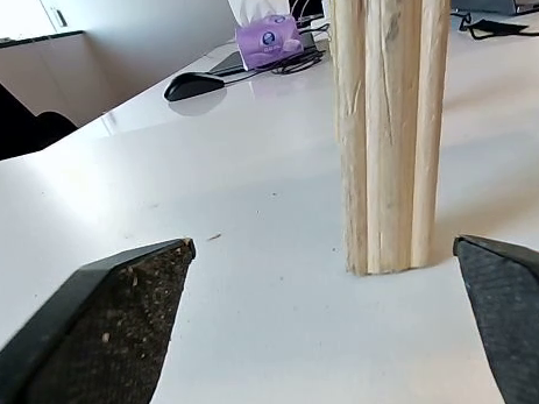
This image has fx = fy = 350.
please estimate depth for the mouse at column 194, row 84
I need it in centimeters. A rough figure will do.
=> About 65 cm
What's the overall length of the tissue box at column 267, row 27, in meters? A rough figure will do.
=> About 0.12 m
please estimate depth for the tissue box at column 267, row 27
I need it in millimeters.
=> About 661 mm
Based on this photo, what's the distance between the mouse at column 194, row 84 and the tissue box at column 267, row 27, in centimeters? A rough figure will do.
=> About 17 cm
